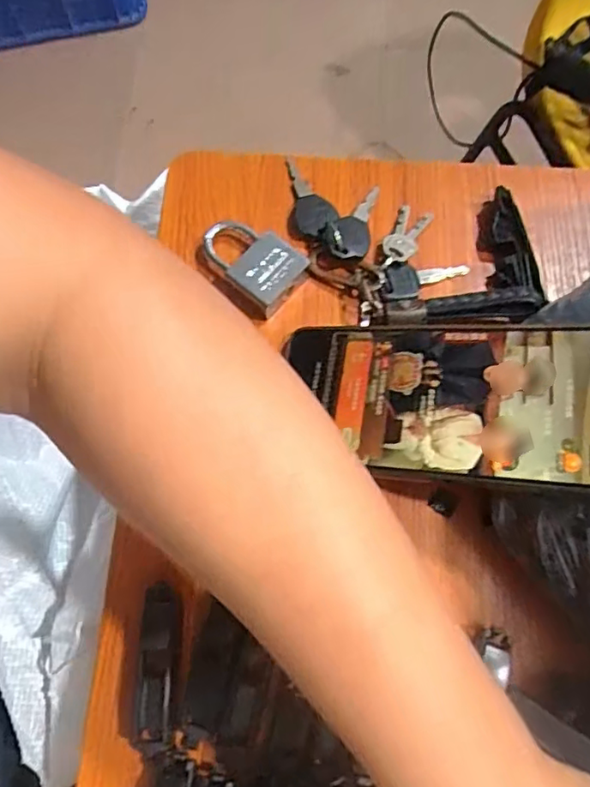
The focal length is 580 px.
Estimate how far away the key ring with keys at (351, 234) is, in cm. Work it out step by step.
Edge pixels: (287, 160), (396, 312)
True size ≈ 11.2 cm
Apparent size = √((396 - 287)² + (312 - 160)²) = 187 px
Depth = focal length · true size / apparent size = 580 · 11.2 / 187 = 34.7 cm
